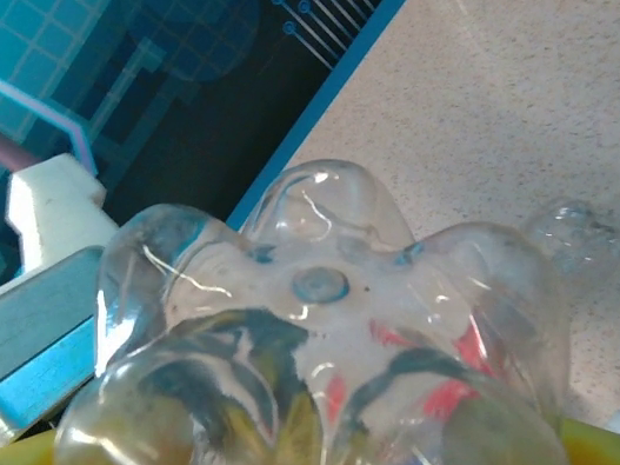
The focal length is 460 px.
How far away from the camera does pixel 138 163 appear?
663 mm

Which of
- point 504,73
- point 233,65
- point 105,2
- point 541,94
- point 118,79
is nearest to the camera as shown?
point 541,94

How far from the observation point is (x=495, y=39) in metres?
0.490

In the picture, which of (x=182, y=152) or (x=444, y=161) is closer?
(x=444, y=161)

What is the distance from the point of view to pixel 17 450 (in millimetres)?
66

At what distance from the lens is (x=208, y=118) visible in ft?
2.235

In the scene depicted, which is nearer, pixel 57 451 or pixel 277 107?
pixel 57 451

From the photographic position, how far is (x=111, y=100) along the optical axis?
0.615 metres

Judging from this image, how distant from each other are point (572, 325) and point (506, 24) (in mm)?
337

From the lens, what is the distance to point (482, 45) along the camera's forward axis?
1.644ft

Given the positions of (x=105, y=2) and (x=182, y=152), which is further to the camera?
(x=182, y=152)

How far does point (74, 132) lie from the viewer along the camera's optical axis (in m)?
0.612

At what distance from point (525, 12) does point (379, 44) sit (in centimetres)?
21.7

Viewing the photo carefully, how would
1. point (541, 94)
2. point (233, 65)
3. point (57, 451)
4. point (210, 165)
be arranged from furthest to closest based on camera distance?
point (210, 165) > point (233, 65) > point (541, 94) > point (57, 451)

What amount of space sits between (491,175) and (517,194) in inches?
1.40

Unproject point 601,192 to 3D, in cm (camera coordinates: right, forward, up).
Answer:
(21.6, 33.7, 3.0)

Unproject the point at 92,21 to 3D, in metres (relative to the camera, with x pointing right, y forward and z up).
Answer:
(-0.268, 0.570, 0.259)

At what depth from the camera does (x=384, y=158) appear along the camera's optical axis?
0.533 m

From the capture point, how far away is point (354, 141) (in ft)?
1.928

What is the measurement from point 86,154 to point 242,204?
0.236 m

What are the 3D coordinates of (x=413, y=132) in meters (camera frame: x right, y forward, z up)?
(0.116, 0.516, 0.111)

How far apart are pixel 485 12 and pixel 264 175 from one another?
380 mm

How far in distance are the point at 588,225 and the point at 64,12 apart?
1.980ft
